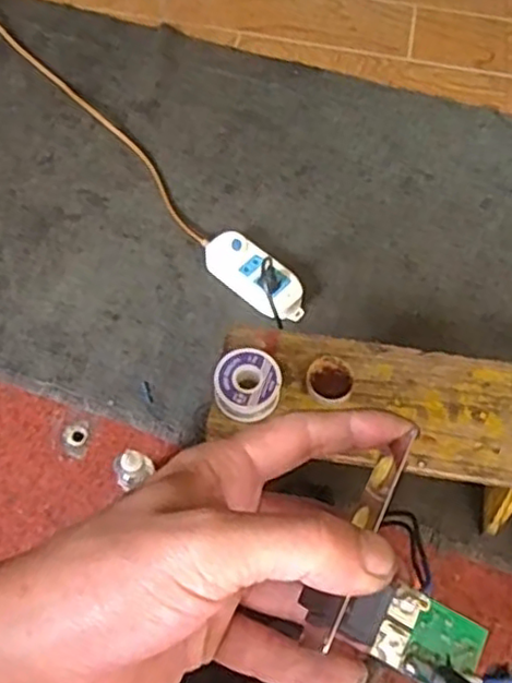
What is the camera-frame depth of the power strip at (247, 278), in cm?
84.6
